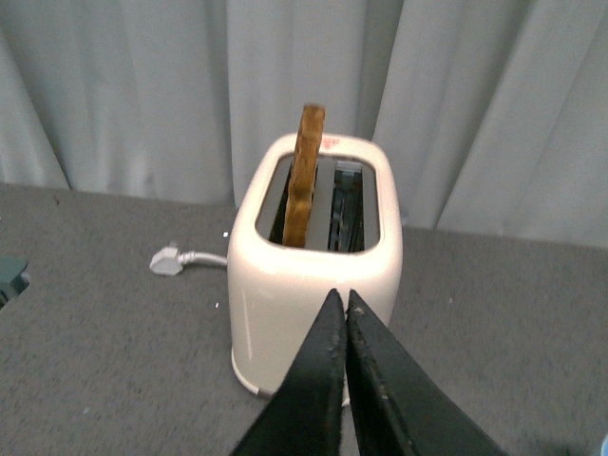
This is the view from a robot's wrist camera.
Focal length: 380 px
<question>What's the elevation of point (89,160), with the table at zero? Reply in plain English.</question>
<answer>Measured up from the table, point (89,160) is at 5.2 centimetres.</answer>
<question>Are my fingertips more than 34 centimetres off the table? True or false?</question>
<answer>false</answer>
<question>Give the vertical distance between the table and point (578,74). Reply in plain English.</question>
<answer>Point (578,74) is 23.3 centimetres above the table.</answer>
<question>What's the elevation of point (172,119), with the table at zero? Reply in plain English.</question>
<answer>Measured up from the table, point (172,119) is at 13.3 centimetres.</answer>
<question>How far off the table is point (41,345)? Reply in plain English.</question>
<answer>Measured up from the table, point (41,345) is at 0.0 centimetres.</answer>
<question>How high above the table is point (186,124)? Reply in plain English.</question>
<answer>Relative to the table, the height of point (186,124) is 12.7 centimetres.</answer>
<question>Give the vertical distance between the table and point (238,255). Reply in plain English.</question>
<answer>Relative to the table, the height of point (238,255) is 15.6 centimetres.</answer>
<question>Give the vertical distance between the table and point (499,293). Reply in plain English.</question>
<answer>Point (499,293) is 0.0 centimetres above the table.</answer>
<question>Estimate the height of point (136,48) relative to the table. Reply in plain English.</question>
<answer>Relative to the table, the height of point (136,48) is 22.4 centimetres.</answer>
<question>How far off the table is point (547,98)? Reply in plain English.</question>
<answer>Measured up from the table, point (547,98) is at 20.8 centimetres.</answer>
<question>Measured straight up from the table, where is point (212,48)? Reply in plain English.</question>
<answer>Point (212,48) is 22.6 centimetres above the table.</answer>
